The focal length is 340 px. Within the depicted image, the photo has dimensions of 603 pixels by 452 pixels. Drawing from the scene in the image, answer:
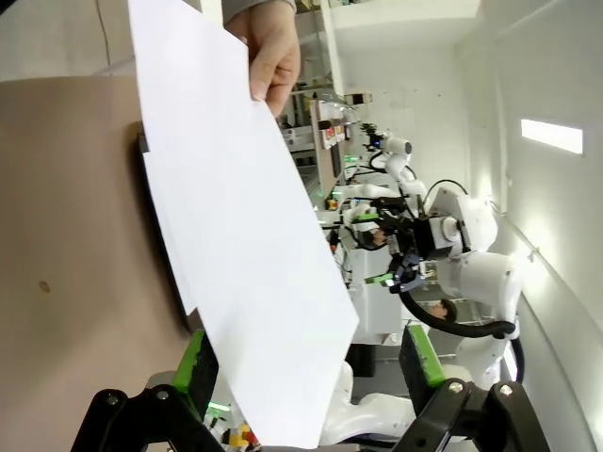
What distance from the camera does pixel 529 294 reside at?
2877mm

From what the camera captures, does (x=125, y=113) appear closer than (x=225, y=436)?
Yes

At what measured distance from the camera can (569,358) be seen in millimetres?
2015

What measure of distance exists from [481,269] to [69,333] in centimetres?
64.0

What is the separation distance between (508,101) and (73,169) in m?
3.907

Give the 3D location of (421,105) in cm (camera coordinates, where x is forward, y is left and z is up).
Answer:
(477.3, -177.4, 211.4)

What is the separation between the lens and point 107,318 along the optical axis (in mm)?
410

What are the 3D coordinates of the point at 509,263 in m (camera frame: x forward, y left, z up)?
(0.509, -0.345, -0.036)

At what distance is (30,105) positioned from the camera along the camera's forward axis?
0.926ft

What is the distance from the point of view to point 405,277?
20.57 inches

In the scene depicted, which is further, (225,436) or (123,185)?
(225,436)

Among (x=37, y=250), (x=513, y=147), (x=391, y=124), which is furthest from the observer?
(x=391, y=124)

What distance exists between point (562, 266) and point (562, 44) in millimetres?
1788

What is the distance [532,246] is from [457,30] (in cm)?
313.8

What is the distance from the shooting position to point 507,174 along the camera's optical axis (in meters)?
3.367

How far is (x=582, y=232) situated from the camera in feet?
6.327

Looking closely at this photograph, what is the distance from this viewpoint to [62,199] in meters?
0.345
